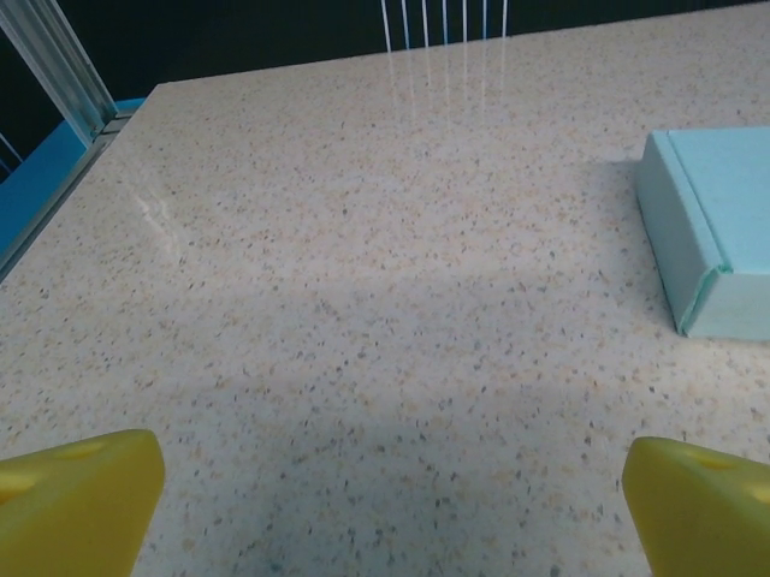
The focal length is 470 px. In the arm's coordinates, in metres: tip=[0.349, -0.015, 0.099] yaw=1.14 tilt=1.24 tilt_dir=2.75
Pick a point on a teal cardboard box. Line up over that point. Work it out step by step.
Teal cardboard box: pixel (702, 179)
Where the gripper would land: (423, 572)
Error right in the image ≈ 0.134 m
Error up in the image ≈ 0.142 m
Image right, in the arm's axes = (cos(yaw), sin(yaw)) = (cos(1.14), sin(1.14)) = (0.418, 0.909)
Image up, in the arm's axes = (-sin(yaw), cos(yaw)) = (-0.909, 0.418)
Move = error right * image right + error up * image up = 0.134 * (0.418, 0.909) + 0.142 * (-0.909, 0.418) = (-0.073, 0.181) m
Goal = tip + move = (0.349, -0.015) + (-0.073, 0.181) = (0.276, 0.166) m
Distance to move = sqrt((-0.073)^2 + 0.181^2) = 0.195 m
Lined up before moving (within 0.02 m)? 0.195 >= 0.02, so no
